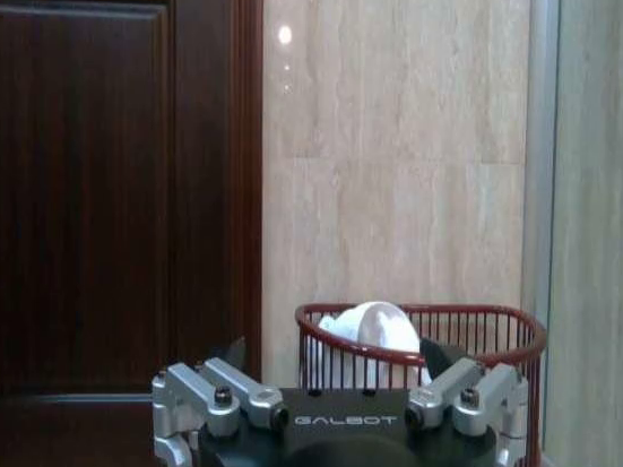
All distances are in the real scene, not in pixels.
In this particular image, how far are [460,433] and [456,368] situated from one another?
1.16 inches

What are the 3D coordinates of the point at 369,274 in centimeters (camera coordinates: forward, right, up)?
(67.6, 10.7, -5.6)

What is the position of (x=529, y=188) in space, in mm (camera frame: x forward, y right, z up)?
(673, 408, 64)

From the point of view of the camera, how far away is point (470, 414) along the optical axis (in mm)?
126

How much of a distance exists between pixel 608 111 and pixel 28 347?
1202 millimetres

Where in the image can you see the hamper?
(469, 357)

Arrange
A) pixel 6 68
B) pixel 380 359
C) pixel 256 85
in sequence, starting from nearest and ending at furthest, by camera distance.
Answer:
pixel 380 359 → pixel 256 85 → pixel 6 68

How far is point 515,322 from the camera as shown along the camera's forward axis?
2.136ft

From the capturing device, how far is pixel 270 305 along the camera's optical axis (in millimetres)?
669

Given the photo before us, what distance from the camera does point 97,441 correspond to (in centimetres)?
77.1

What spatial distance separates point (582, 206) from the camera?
2.251 feet

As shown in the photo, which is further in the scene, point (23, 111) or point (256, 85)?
point (23, 111)

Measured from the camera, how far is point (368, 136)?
0.67 m

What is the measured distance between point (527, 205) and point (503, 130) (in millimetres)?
114

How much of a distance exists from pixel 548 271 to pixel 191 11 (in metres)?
0.79

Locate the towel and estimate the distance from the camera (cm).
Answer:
(370, 326), 50.2 cm

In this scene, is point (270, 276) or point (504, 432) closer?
point (504, 432)

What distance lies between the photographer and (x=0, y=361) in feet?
2.48

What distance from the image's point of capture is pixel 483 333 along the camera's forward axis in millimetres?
670
